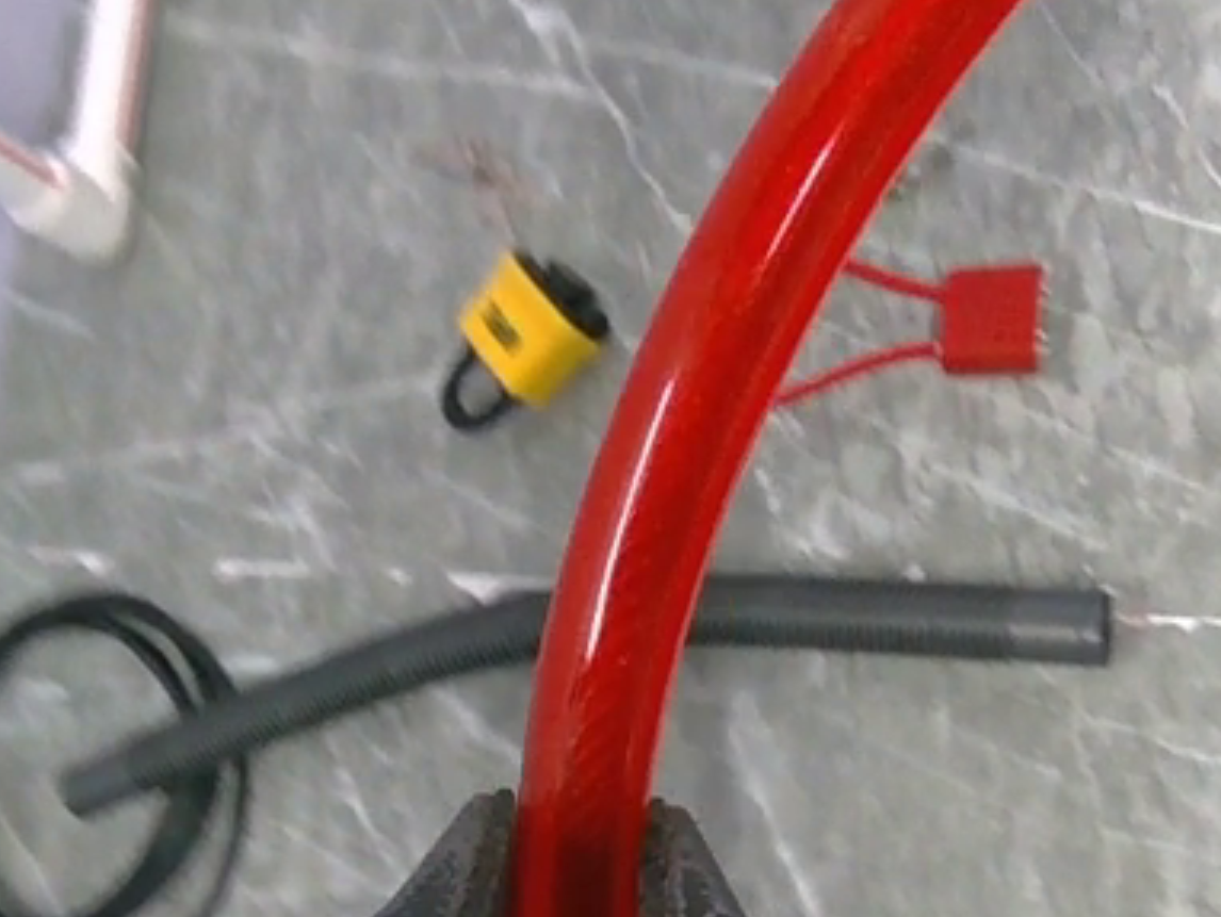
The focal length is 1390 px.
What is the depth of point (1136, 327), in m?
0.438
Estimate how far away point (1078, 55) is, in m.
0.461
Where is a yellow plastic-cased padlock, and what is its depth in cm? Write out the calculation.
Position in the image: (535, 314)
Edge pixels: (486, 369), (576, 279)
Apparent size = √((576 − 486)² + (369 − 279)²) = 127 px
True size ≈ 4.6 cm
Distance = focal length × true size / apparent size = 1390 × 4.6 / 127 = 50.3 cm
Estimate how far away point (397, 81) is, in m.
0.578
